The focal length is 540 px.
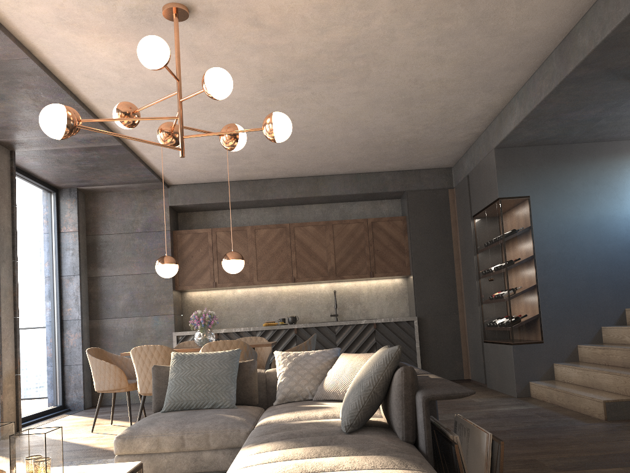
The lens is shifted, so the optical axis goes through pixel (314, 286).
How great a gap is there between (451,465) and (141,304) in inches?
237

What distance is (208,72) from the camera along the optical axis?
10.8 ft

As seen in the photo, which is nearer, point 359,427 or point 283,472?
point 283,472

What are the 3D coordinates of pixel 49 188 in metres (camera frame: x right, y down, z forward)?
(-3.51, -1.30, 7.19)

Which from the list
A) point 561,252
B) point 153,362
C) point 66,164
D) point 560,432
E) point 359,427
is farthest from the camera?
point 66,164

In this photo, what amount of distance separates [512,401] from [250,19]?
437cm

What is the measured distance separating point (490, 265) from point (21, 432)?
17.8 feet

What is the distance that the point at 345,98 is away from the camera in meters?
5.21

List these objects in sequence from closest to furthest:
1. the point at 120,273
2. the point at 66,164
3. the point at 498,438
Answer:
the point at 498,438, the point at 66,164, the point at 120,273

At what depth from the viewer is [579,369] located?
5322 mm

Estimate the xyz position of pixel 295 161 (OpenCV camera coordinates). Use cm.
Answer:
(-25, -162, 704)

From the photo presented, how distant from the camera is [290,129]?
3444 millimetres

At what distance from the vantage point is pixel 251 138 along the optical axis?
6.13 m

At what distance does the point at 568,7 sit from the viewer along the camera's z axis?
12.7 ft

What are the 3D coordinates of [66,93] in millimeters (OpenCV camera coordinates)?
(-2106, -1636, 4608)

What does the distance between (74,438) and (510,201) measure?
5.12 metres

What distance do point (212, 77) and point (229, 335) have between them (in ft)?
15.5

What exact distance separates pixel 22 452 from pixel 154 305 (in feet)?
18.2

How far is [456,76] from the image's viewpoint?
4884 millimetres

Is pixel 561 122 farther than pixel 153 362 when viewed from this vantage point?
Yes

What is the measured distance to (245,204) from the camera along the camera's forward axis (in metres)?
7.96

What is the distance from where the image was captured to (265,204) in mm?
8079
